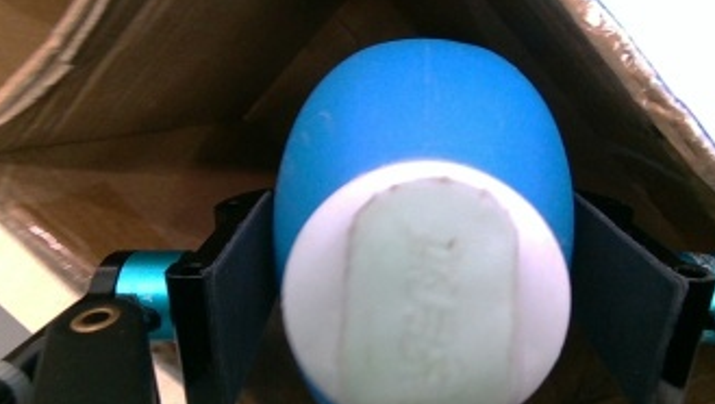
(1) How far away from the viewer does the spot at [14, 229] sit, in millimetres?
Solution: Its depth is about 87 millimetres.
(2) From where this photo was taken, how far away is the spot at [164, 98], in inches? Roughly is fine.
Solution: The depth is 5 inches.
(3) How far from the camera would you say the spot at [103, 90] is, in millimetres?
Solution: 103 millimetres or so.
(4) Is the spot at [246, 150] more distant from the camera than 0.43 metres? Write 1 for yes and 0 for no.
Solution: 0
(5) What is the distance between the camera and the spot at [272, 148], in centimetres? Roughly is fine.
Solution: Close to 24 centimetres.
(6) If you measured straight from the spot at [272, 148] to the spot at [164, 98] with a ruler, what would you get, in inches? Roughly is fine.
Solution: 4 inches
